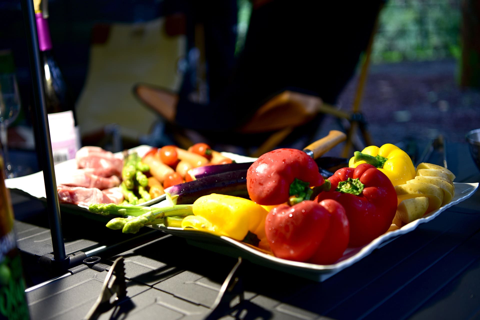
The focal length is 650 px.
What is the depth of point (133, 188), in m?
0.938
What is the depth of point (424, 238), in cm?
76.9
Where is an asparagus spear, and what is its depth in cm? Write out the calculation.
Location: (139, 215)
Endpoints: (91, 211), (192, 213)
Apparent size = √((192 - 91)² + (213 - 211)²) = 101 px
Actual size ≈ 11.3 cm
Distance from the camera = focal length × actual size / apparent size = 650 × 11.3 / 101 = 72.7 cm
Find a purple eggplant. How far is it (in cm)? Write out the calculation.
Location: (210, 187)
Endpoints: (166, 194), (246, 180)
Apparent size = √((246 - 166)² + (194 - 180)²) = 81 px
Actual size ≈ 9.9 cm
Distance from the camera = focal length × actual size / apparent size = 650 × 9.9 / 81 = 79.4 cm
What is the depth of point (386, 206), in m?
0.692
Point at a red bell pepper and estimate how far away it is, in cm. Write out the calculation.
Location: (308, 231)
Endpoints: (265, 230), (348, 232)
Apparent size = √((348 - 265)² + (232 - 230)²) = 83 px
Actual size ≈ 8.3 cm
Distance from the camera = focal length × actual size / apparent size = 650 × 8.3 / 83 = 65.0 cm
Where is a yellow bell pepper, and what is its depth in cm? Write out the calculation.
Location: (228, 217)
Endpoints: (183, 218), (264, 222)
Apparent size = √((264 - 183)² + (222 - 218)²) = 81 px
Actual size ≈ 8.6 cm
Distance from the camera = focal length × actual size / apparent size = 650 × 8.6 / 81 = 69.0 cm
